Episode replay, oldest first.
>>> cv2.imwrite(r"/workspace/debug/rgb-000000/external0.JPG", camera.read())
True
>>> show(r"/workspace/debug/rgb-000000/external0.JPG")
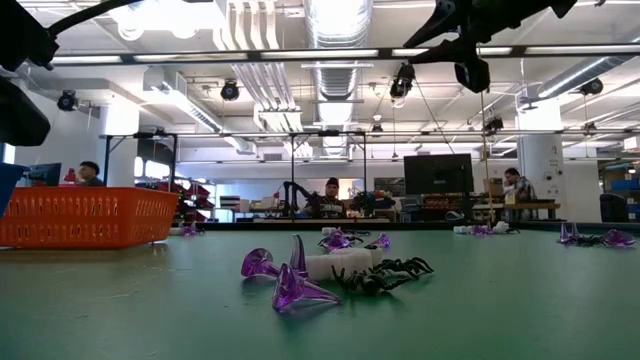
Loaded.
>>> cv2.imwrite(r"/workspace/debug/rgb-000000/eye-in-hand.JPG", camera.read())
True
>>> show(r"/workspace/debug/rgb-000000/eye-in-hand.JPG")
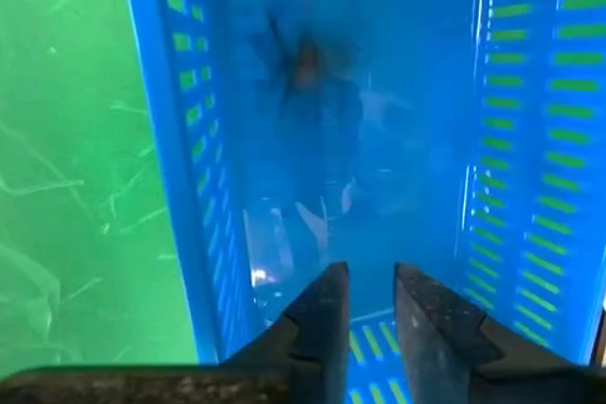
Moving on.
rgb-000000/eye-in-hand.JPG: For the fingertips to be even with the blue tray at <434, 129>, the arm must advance 2 inches.
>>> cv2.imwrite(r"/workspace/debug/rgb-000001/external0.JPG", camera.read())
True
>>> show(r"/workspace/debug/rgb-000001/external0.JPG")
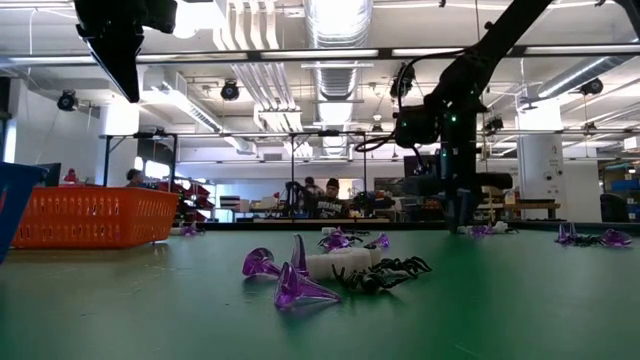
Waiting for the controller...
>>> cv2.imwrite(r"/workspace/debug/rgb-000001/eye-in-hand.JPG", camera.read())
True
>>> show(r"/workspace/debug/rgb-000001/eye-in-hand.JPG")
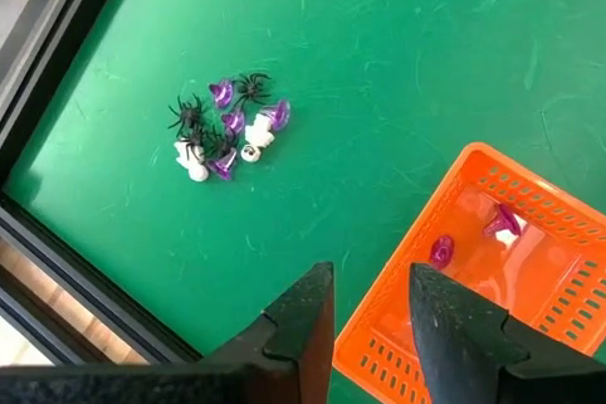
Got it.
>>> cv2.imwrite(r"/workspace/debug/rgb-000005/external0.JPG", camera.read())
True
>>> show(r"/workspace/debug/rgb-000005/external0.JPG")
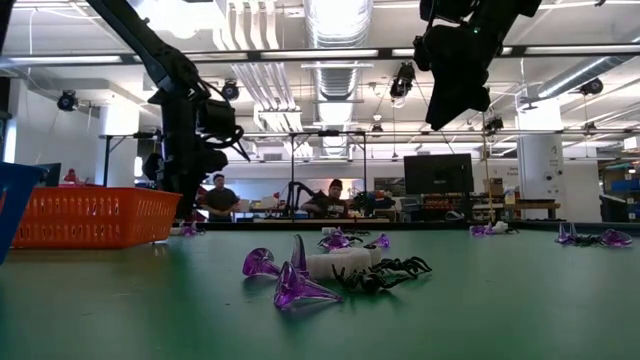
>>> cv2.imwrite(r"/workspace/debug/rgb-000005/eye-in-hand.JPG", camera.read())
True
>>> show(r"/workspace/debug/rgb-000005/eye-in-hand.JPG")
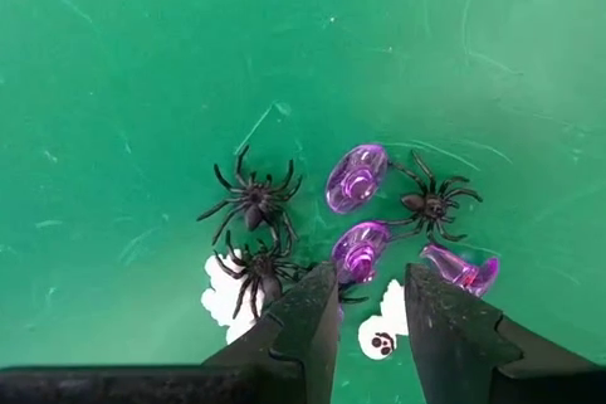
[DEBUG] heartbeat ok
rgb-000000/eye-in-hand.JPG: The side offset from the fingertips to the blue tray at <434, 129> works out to 1 inch right.
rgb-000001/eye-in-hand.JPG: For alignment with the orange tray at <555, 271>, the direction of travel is right.
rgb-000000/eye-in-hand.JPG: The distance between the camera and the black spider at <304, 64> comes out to 5 inches.
